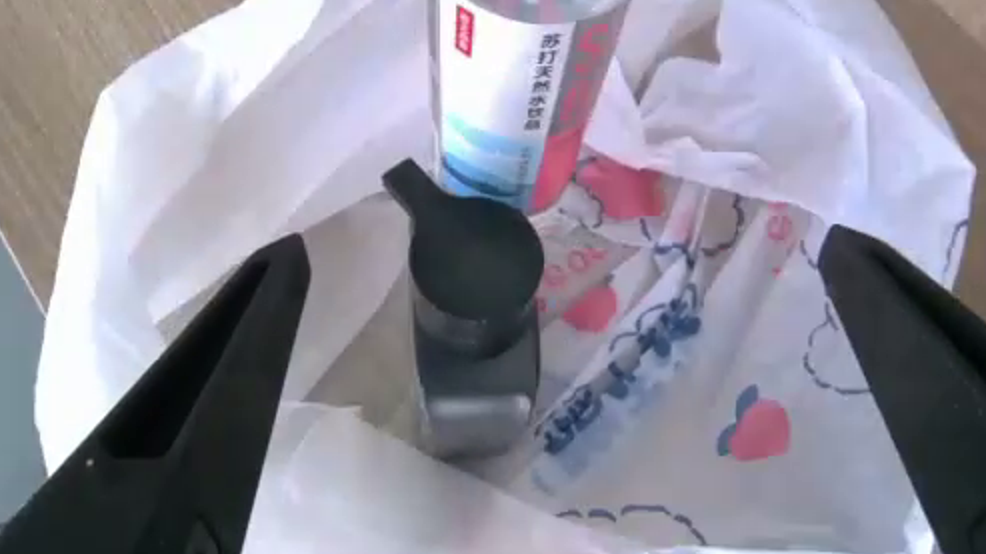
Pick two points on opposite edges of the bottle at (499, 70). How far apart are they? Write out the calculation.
Actual size ≈ 5.0 cm
Opposite edges: (433, 70), (607, 70)
Apparent size = 607 − 433 = 174 px
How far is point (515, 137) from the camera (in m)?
0.20
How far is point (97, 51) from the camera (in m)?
0.32
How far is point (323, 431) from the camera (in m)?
0.24
